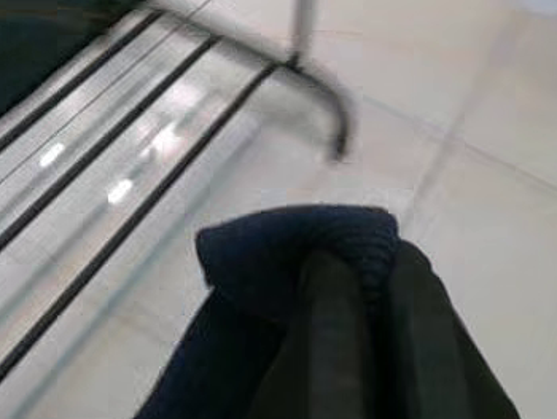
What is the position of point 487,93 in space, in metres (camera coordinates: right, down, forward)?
(0.394, -0.218, 1.189)

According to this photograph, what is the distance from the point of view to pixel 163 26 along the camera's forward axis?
1.182 metres

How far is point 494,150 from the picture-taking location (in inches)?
43.66

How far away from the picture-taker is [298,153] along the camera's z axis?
1057 millimetres

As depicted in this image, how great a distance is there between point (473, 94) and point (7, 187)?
81.0 centimetres

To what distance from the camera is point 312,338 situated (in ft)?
0.232

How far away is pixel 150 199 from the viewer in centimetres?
89.9

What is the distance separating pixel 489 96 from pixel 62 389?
86.8 cm

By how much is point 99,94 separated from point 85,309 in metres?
0.380

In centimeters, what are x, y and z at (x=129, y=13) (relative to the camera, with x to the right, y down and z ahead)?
(-26.7, -35.4, 117.4)

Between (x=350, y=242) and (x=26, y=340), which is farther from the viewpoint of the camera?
(x=26, y=340)

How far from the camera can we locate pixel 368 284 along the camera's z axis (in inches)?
3.35

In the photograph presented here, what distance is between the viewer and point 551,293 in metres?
0.953

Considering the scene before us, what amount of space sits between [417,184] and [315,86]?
0.234 metres

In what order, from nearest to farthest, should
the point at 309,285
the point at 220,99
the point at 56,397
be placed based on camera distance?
the point at 309,285, the point at 56,397, the point at 220,99

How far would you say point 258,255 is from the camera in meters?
0.101

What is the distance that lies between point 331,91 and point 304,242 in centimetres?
90.3

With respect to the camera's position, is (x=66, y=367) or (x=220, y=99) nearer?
(x=66, y=367)

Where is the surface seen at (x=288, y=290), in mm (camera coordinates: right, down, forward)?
(2, 12, 101)

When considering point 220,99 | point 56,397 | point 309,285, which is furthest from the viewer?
point 220,99

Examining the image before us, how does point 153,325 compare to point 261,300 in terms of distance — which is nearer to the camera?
point 261,300

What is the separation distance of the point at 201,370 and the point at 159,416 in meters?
0.012

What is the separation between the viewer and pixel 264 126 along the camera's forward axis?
108.2cm
